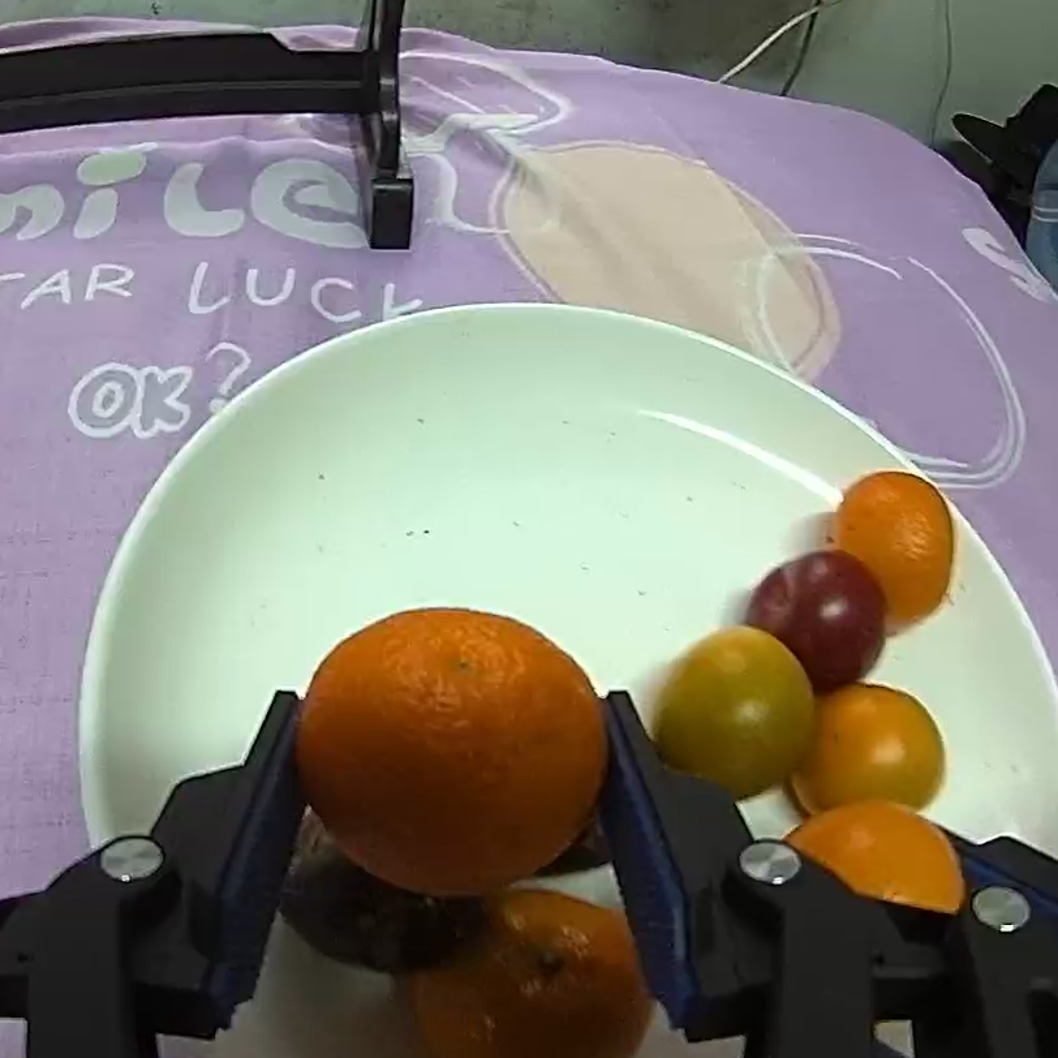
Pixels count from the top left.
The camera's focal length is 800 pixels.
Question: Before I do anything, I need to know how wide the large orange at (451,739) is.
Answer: 4.1 centimeters.

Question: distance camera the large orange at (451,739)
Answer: 9.6 centimeters.

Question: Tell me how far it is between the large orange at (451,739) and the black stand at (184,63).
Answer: 32.4 centimeters.

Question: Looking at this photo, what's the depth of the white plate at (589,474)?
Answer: 23.7 centimeters.

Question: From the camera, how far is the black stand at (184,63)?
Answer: 30.0 centimeters.

